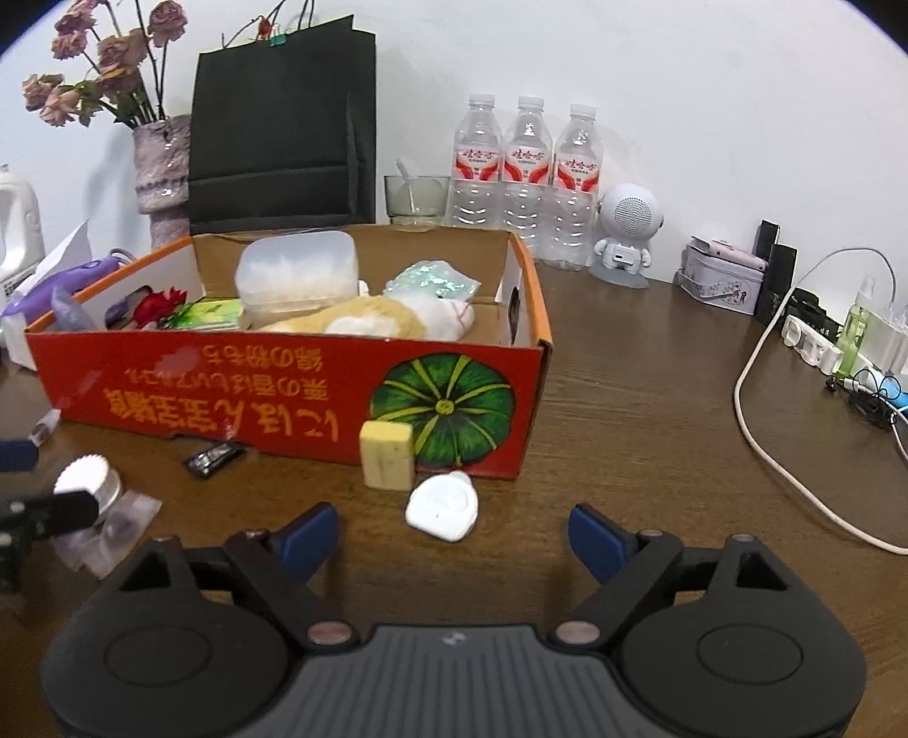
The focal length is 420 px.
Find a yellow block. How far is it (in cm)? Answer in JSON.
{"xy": [386, 444], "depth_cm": 17.1}
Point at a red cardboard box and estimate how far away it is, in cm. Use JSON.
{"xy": [291, 395], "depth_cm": 17.4}
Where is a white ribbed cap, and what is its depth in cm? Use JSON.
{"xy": [477, 98], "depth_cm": 42.5}
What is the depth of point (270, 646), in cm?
4.9
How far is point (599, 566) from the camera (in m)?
0.11
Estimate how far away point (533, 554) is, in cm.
16.3
